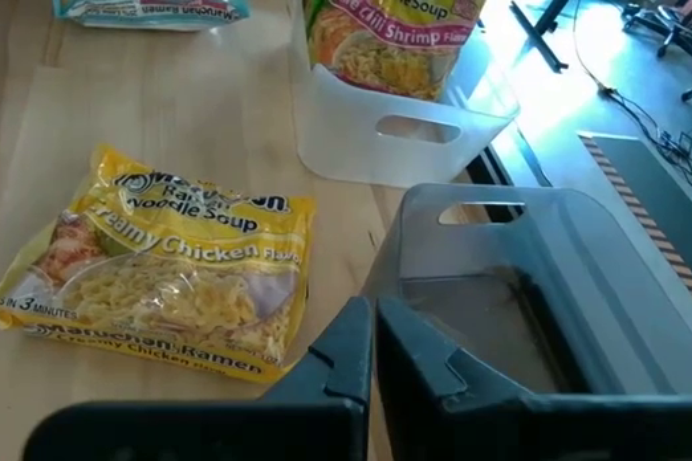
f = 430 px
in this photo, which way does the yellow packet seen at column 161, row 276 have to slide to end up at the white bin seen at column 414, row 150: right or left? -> right
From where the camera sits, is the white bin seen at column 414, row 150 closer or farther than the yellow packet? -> farther
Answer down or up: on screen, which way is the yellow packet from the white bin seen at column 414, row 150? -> down
